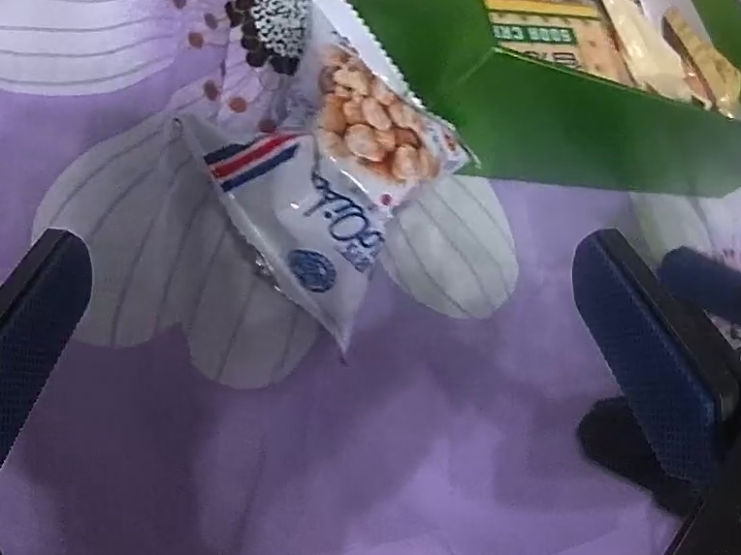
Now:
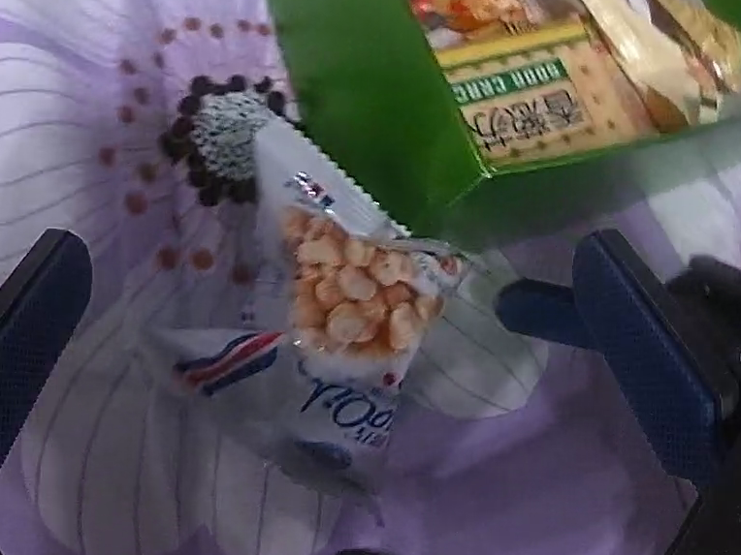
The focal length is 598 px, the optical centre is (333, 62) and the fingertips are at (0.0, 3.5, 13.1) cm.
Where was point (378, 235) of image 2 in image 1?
[399, 93]
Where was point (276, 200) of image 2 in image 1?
[322, 42]
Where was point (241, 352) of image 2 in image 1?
[266, 145]
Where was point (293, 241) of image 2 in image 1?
[331, 68]
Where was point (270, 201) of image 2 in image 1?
[315, 45]
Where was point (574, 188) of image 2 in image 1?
[569, 123]
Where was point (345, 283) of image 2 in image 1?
[367, 110]
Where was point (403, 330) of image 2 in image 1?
[406, 165]
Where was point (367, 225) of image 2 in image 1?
[391, 84]
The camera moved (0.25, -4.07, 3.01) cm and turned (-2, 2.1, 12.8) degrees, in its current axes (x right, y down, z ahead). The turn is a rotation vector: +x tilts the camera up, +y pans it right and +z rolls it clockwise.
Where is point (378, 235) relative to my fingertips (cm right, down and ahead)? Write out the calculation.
Match in image 1: (399, 93)
Lens distortion: small
Without the rotation = (399, 93) rotated by (2, -2.1, -12.8) degrees = (380, 59)
Parallax in y = 59 − 235 = -176 px
Pixels from centre = 59 − 62 = -3 px
Depth = (focal length × move down − pixels from centre × move ahead) / parallax = (598 × (-4.07) − (-3) × 3.01) / (-176) = (-2433.86 − (-9.03)) / (-176) = -2424.83 / (-176) = 13.8 cm
Right of the camera = (x − centre x) × depth / focal length = (378 − 333) × 13.8 / 598 = 1.0 cm
Down from the camera = (y − centre y) × depth / focal length = (235 − 62) × 13.8 / 598 = 4.0 cm
Offset = (right, down, depth) − fingertips = (1.0, 4.0, 13.8) − (0.0, 3.5, 13.1) = (1.0, 0.5, 0.7) cm
Would the fingertips close on that exact spot? maybe
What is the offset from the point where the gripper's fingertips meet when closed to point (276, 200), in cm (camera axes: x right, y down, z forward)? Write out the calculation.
Match in image 1: (322, 42)
Lens distortion: small
Without the rotation = (322, 42) rotated by (2, -2.1, -12.8) degrees = (294, 27)
Parallax in y = 27 − 200 = -173 px
Pixels from centre = 27 − 62 = -35 px
Depth = (focal length × move down − pixels from centre × move ahead) / parallax = (598 × (-4.07) − (-35) × 3.01) / (-173) = (-2433.86 − (-105.35)) / (-173) = -2328.51 / (-173) = 13.5 cm
Right of the camera = (x − centre x) × depth / focal length = (276 − 333) × 13.5 / 598 = -1.3 cm
Down from the camera = (y − centre y) × depth / focal length = (200 − 62) × 13.5 / 598 = 3.1 cm
Offset = (right, down, depth) − fingertips = (-1.3, 3.1, 13.5) − (0.0, 3.5, 13.1) = (-1.3, -0.4, 0.4) cm
Would the fingertips close on that exact spot? yes
